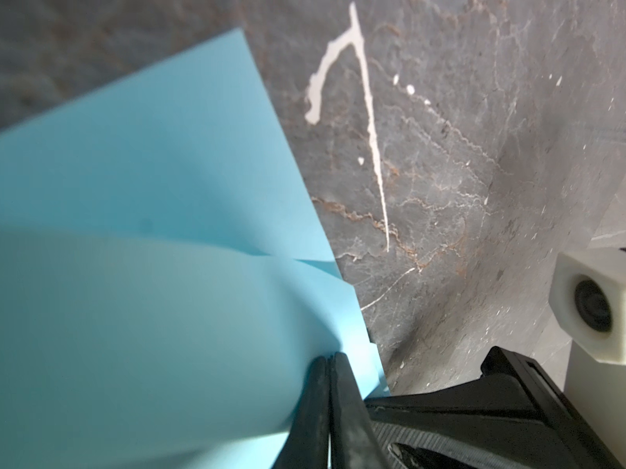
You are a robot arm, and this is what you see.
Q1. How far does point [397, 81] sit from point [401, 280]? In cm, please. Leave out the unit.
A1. 7.2

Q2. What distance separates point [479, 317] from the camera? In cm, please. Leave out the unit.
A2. 20.4

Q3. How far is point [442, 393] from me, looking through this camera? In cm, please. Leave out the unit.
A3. 12.5

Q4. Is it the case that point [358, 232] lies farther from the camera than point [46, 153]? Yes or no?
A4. Yes.

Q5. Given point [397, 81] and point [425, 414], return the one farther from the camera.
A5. point [425, 414]

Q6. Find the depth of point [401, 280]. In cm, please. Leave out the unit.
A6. 11.1

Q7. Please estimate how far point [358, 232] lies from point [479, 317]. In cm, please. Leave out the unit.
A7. 18.0

